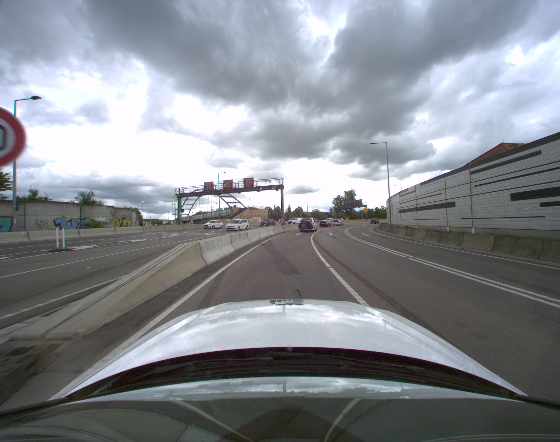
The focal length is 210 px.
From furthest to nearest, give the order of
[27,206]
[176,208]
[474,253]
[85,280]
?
[176,208]
[27,206]
[474,253]
[85,280]

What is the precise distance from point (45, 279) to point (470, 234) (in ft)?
59.5

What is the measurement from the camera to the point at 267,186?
30.4 m

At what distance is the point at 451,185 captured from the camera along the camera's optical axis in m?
15.1

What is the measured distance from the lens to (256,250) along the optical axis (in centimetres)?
1100

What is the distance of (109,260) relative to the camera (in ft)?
28.3

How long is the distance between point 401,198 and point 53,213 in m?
38.8

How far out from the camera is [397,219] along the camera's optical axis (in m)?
27.6

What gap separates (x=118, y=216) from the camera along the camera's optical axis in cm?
3114

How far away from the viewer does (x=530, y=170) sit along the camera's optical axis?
976cm

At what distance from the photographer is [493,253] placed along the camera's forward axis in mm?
9485

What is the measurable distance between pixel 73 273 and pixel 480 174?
19.8 meters

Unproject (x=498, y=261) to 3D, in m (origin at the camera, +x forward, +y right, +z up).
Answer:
(7.84, 8.04, -1.52)

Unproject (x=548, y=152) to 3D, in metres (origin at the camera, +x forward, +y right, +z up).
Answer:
(8.98, 11.35, 2.87)

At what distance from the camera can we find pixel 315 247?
39.6 feet

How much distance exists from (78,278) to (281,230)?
20.8 metres

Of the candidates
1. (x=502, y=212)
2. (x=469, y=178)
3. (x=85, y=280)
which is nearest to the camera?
(x=85, y=280)

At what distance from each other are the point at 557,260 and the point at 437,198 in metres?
10.3

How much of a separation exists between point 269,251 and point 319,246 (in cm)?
331

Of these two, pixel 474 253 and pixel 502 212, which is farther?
pixel 502 212

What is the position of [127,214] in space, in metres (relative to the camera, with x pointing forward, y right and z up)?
(32.38, -24.23, 0.75)

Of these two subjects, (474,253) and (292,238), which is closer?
(474,253)

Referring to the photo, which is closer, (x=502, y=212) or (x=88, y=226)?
(x=502, y=212)
